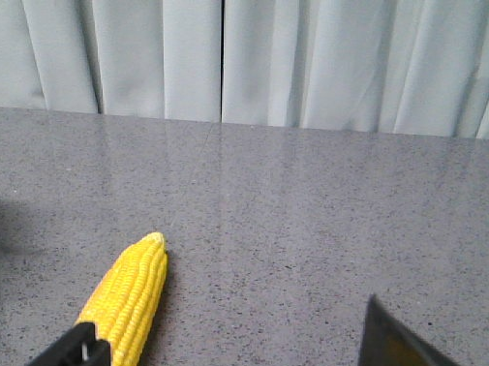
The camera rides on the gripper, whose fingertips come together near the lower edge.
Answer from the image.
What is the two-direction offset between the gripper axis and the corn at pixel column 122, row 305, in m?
left: 0.075 and down: 0.100

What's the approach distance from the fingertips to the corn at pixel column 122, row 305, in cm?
19.0

